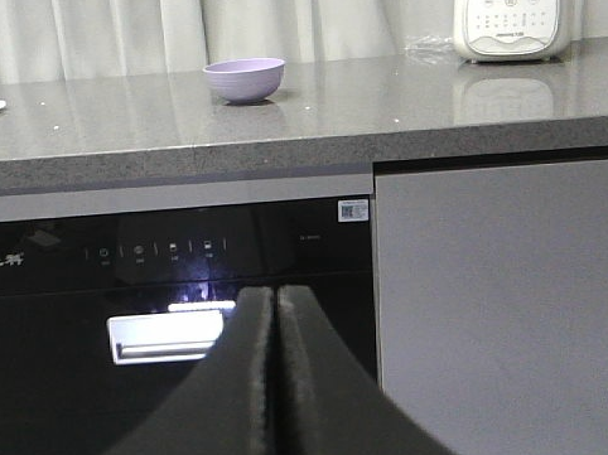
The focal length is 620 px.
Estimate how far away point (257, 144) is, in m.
0.78
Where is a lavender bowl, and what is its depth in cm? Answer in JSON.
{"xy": [247, 80], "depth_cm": 95.9}
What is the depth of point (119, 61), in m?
1.43
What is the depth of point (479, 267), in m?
0.84
